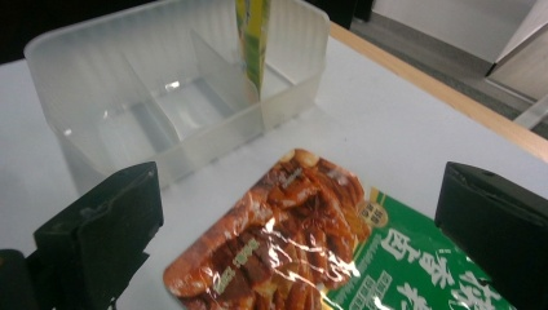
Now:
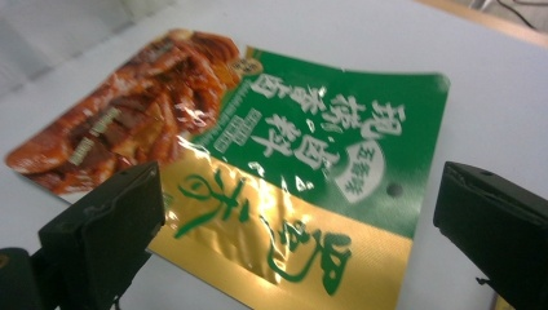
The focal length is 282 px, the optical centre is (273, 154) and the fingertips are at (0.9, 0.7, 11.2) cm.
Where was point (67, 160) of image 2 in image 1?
[211, 287]
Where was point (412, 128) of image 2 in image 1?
out of view
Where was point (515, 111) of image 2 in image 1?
out of view
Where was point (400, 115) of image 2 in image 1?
out of view
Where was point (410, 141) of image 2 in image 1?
out of view
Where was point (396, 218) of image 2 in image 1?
out of view
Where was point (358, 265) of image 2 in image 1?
out of view
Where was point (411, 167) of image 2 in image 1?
out of view
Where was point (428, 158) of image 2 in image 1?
out of view
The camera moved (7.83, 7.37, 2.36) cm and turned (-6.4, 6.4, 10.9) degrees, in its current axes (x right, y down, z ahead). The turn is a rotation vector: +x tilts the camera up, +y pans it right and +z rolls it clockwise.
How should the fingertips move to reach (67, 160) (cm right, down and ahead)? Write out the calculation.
Match in image 1: (211, 287)
Lens distortion: small
With the camera's turn undone = (211, 287) rotated by (6.4, -6.4, -10.9) degrees = (204, 265)
Shift in x = 204 - 67 = 137 px
Pixels from centre = 204 - 273 = -69 px
Depth = (focal length × move right - pixels from centre × move ahead) / shift = (282 × 7.83 - (-69) × 2.36) / 137 = (2208.06 - (-162.84)) / 137 = 2370.9 / 137 = 17.3 cm
Right of the camera ≈ -12.8 cm
Down from the camera ≈ 0.4 cm
From the fingertips = (right, down, depth) - fingertips = (-12.8, 0.4, 17.3) - (0.9, 0.7, 11.2) = (-13.7, -0.3, 6.1) cm
Is that point where the fingertips would close? no
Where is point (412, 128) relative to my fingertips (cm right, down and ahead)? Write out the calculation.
Match in image 1: out of view, so can't triangulate
Depth ≈ 16.2 cm
Right of the camera = (x - centre x) × depth / focal length = (412 - 273) × 16.2 / 282 = 8.0 cm
Down from the camera = (y - centre y) × depth / focal length = (128 - 154) × 16.2 / 282 = -1.5 cm
From the fingertips = (right, down, depth) - fingertips = (8.0, -1.5, 16.2) - (0.9, 0.7, 11.2) = (7.1, -2.2, 5.0) cm
Is that point where the fingertips would close? no
